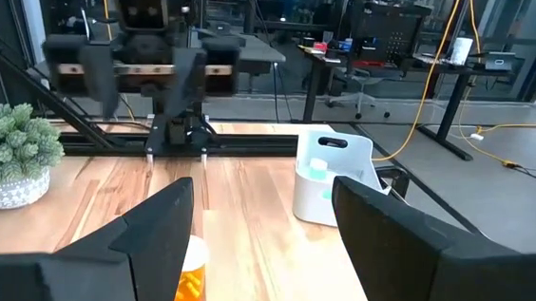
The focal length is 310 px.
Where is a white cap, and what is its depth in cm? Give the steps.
Location: (197, 253)
Endpoints: (193, 270), (201, 238)
Size in the image = √((201 - 193)² + (270 - 238)²) = 33 px
Real size ≈ 3.6 cm
Distance from the camera = focal length × real size / size in the image = 310 × 3.6 / 33 = 33.8 cm
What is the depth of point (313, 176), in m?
0.514
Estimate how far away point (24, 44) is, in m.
2.857
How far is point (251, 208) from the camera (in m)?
0.502
